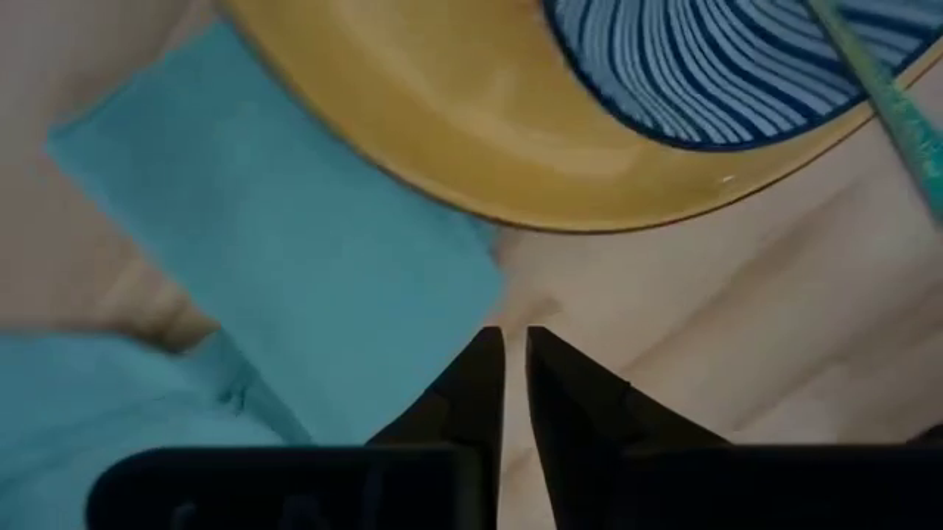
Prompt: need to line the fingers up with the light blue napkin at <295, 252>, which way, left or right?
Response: left

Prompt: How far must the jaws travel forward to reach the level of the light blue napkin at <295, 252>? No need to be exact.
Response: 6 cm

